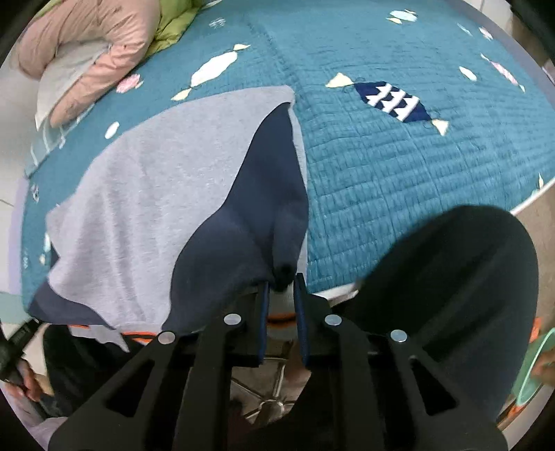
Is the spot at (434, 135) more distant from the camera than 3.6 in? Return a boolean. true
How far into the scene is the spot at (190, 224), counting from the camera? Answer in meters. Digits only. 0.193
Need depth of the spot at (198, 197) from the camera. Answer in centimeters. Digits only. 19.8
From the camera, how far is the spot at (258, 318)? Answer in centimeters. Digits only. 8.1
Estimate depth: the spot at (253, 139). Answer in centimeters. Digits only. 19.9
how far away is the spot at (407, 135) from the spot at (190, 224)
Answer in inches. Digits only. 9.9
